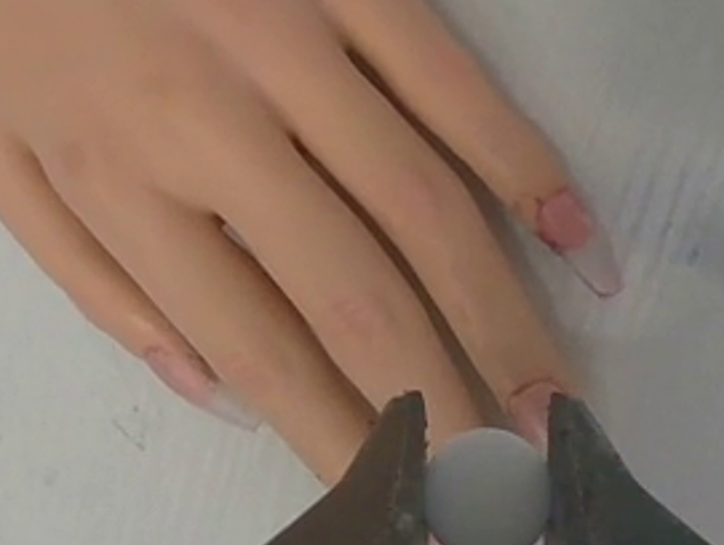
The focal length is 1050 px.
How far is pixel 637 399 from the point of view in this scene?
17.5cm

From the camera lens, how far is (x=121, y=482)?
0.223 metres

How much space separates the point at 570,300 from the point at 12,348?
12.3cm

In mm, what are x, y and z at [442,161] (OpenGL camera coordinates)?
(14, 18, -174)

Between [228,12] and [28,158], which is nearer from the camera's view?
[228,12]

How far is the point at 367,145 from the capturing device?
0.169m

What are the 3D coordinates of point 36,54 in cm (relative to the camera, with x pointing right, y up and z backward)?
(-5.2, 3.5, -17.8)

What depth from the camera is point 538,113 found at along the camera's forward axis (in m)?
0.180

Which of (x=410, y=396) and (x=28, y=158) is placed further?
(x=28, y=158)

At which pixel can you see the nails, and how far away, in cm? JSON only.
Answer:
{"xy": [578, 241], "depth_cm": 17.3}

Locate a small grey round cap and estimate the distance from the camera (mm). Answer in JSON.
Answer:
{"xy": [484, 492], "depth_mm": 121}

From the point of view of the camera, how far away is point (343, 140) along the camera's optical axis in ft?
0.554

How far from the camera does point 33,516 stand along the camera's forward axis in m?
0.233

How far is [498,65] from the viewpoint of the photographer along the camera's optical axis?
18.2 centimetres

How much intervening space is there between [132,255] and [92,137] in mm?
20

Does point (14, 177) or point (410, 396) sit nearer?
point (410, 396)

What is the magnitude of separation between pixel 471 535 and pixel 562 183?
0.239 feet

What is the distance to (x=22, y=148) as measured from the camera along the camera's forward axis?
7.66 inches

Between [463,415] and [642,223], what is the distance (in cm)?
4.5
